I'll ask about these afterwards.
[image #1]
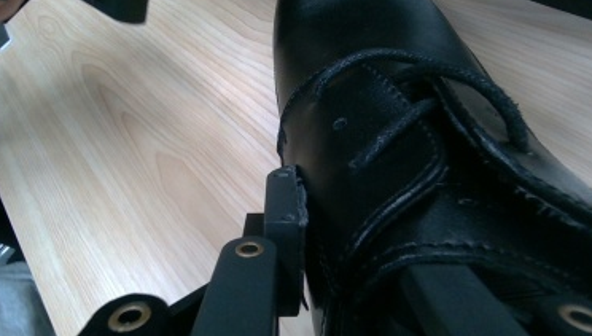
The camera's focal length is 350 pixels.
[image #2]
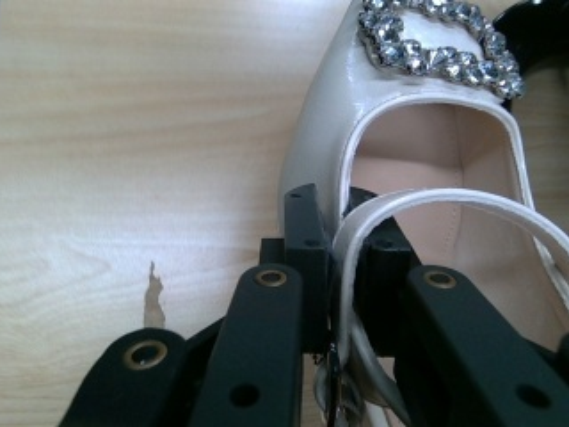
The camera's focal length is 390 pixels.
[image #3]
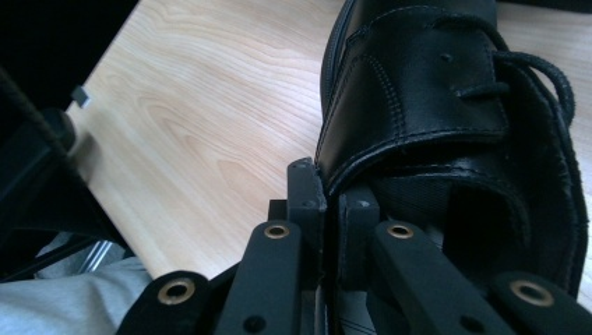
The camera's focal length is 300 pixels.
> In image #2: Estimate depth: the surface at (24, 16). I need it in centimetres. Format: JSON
{"answer_cm": 20.6}
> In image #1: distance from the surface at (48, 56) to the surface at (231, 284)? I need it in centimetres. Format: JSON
{"answer_cm": 39.2}
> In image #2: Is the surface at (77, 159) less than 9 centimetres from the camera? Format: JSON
{"answer": false}
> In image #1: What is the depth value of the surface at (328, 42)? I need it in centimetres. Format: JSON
{"answer_cm": 14.9}
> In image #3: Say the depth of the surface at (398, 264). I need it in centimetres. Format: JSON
{"answer_cm": 6.0}
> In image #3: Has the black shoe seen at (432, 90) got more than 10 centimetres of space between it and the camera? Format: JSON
{"answer": false}
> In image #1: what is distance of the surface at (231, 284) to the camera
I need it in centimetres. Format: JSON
{"answer_cm": 6.1}
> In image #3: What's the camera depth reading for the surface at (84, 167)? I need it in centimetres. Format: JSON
{"answer_cm": 39.6}
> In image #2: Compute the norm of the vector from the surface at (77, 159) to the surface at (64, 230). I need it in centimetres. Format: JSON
{"answer_cm": 3.6}
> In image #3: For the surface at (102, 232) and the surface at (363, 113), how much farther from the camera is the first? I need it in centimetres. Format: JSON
{"answer_cm": 37.7}
